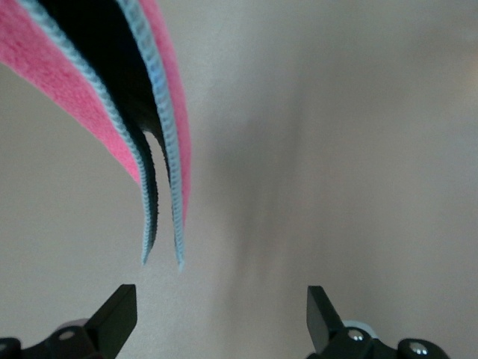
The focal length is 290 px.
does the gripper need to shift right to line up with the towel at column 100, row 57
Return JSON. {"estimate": false}
